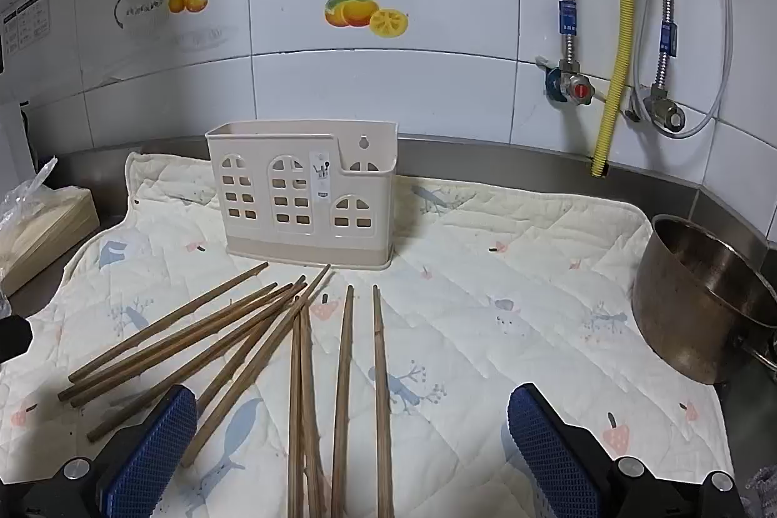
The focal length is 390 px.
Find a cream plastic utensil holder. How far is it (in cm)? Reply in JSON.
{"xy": [303, 189], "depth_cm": 36.4}
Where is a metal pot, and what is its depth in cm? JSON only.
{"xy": [674, 293], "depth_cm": 24.4}
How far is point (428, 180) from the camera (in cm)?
44.8
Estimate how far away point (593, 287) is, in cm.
36.5
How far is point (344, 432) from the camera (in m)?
0.237
